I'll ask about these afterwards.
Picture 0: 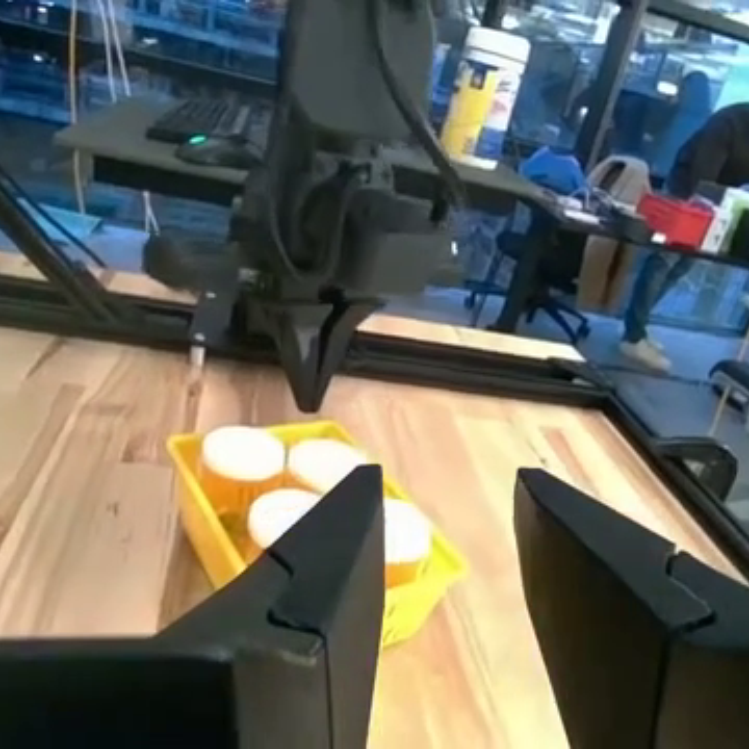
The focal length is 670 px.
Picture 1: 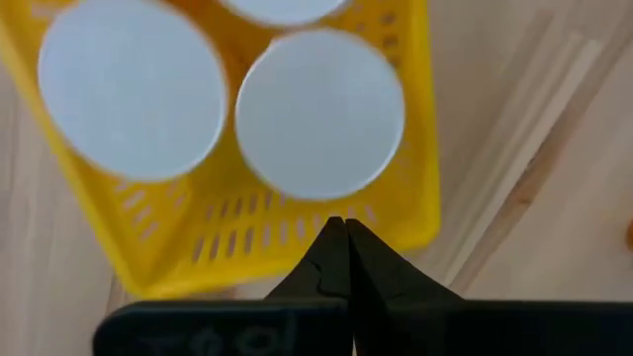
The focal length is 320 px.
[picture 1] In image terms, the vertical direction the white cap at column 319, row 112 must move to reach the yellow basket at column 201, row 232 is down.
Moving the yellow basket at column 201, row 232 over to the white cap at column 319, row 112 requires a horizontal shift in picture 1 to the right.
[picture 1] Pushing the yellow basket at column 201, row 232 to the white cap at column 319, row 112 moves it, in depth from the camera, closer
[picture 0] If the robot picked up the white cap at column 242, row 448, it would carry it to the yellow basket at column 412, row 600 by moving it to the right in the frame.
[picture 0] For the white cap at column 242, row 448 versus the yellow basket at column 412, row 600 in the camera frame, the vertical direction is up.
